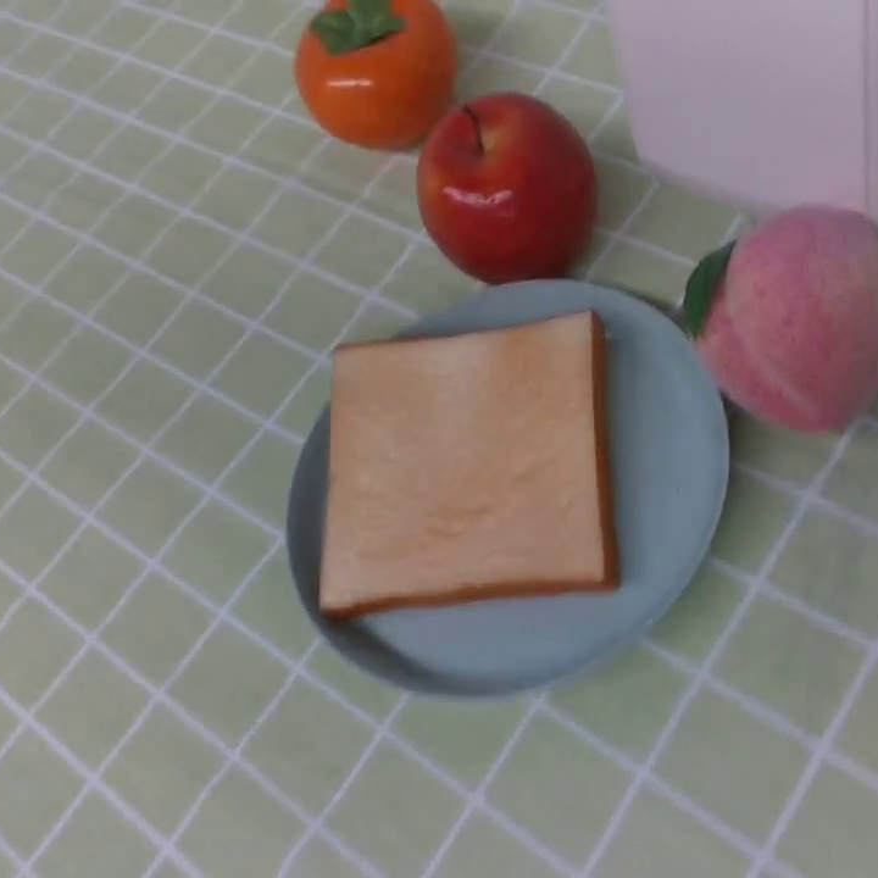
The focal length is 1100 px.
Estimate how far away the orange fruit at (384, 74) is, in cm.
55.3
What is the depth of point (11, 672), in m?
0.49
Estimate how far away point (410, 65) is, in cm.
54.4
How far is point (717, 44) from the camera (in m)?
0.39
